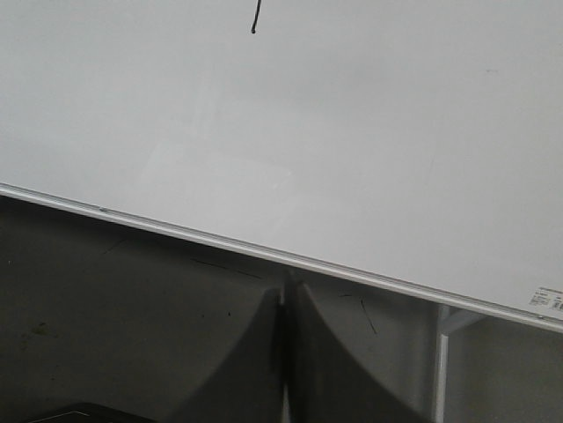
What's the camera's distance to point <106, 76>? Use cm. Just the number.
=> 43.8
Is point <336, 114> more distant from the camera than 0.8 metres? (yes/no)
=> No.
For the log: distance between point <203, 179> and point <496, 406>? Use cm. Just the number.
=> 97.3
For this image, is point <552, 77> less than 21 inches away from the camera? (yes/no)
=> Yes.
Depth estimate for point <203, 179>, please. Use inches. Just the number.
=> 18.8
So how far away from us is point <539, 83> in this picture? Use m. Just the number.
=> 0.369
